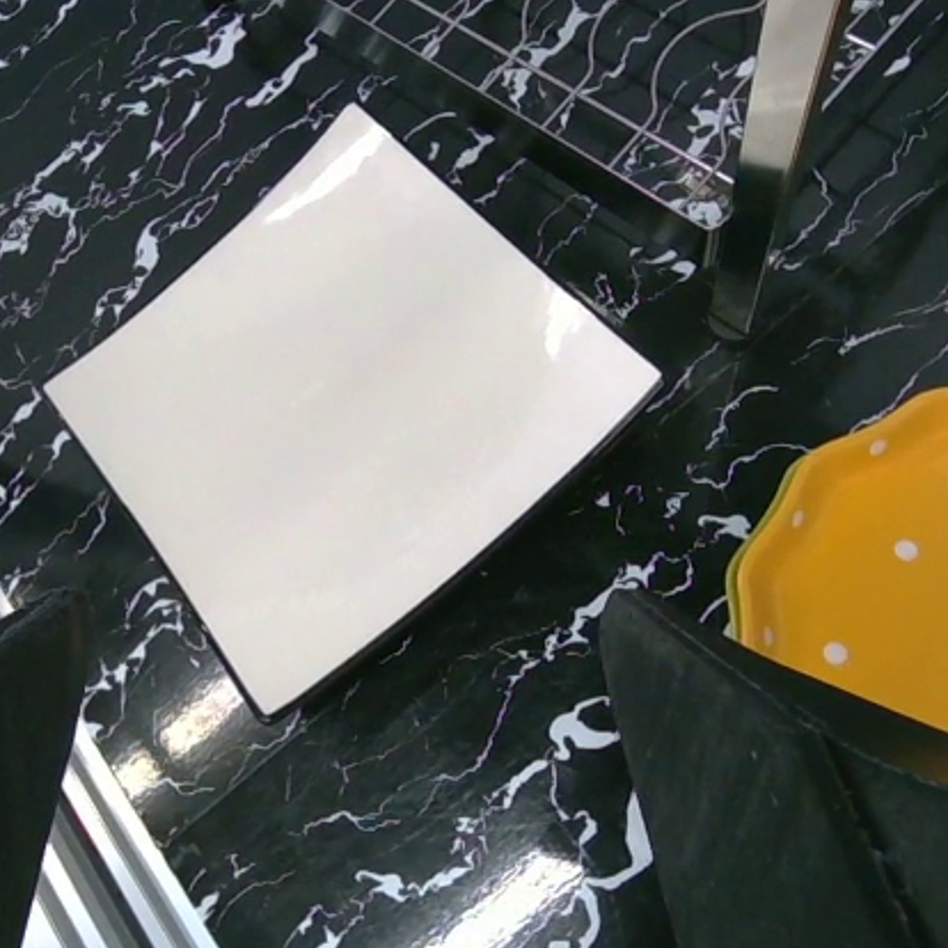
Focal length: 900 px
[request] For a two-finger grasp, how wide is the white plate @ (337, 408) in cm? A rough figure will do.
[reply] 21
[request] Based on this photo, what's the distance between the dish rack @ (617, 58) and the white plate @ (337, 408) in cm? A rough figure will do.
[reply] 24
